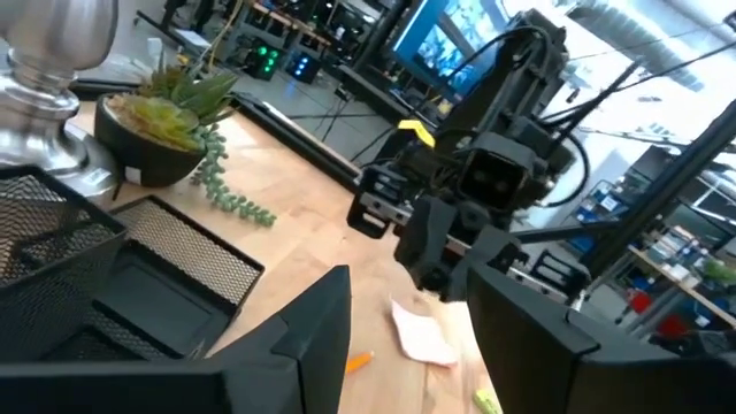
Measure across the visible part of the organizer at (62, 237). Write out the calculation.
Real size ≈ 7.4 cm
Edges: (62, 184), (62, 342)
Size in pixels = 342 - 184 = 158 px
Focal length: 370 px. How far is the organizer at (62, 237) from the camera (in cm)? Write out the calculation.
Depth = focal length × real size / size in pixels = 370 × 7.4 / 158 = 17.3 cm
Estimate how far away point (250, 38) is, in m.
4.357
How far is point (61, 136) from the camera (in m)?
0.269
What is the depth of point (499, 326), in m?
0.084
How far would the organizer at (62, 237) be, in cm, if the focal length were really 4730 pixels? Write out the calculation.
Depth = focal length × real size / size in pixels = 4730 × 7.4 / 158 = 221.5 cm
